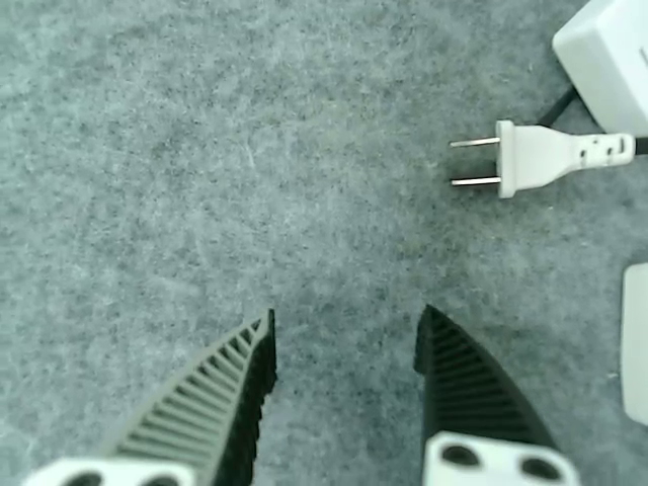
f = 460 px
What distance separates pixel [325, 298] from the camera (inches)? 5.8 in
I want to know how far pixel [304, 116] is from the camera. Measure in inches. 6.2 in
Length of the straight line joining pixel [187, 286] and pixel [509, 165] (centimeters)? 10.8 cm
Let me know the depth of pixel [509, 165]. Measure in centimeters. 14.2 cm
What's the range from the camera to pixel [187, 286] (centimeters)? 14.7 cm
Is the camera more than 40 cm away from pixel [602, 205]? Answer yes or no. no
